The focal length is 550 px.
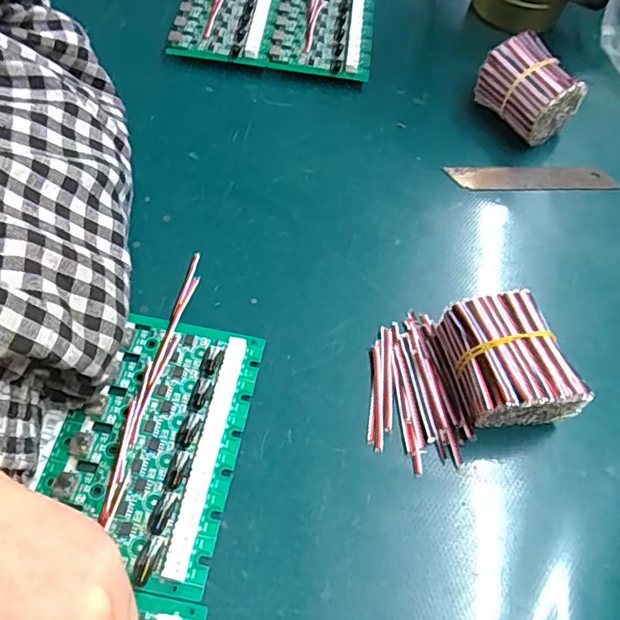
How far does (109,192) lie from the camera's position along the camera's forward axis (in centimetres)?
23.2

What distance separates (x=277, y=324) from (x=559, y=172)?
190 mm

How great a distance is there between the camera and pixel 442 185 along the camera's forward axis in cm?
31.3

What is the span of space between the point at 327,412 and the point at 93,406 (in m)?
0.096

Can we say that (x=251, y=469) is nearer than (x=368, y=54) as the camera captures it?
Yes

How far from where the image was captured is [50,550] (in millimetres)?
151

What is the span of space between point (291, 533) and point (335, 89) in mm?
264

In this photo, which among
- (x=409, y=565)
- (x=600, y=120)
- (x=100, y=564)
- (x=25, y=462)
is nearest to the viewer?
(x=100, y=564)

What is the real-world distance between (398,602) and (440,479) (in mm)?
49

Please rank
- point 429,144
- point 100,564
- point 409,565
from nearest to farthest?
point 100,564, point 409,565, point 429,144

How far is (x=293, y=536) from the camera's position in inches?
8.26

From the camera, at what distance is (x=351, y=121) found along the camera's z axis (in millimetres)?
334

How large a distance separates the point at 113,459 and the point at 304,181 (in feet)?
0.569

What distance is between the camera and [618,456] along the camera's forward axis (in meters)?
0.234

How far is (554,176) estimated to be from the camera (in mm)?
318

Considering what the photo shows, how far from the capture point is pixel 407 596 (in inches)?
7.94

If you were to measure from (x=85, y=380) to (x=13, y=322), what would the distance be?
44mm

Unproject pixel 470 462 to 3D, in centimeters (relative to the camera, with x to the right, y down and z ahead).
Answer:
(6.6, 6.3, 22.7)

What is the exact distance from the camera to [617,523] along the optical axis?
21.9 centimetres

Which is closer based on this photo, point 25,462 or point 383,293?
point 25,462

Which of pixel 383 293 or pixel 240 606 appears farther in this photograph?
pixel 383 293

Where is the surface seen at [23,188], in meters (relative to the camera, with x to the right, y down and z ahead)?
(-0.102, -0.043, 0.196)

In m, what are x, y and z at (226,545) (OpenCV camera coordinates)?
(-0.031, 0.088, 0.207)
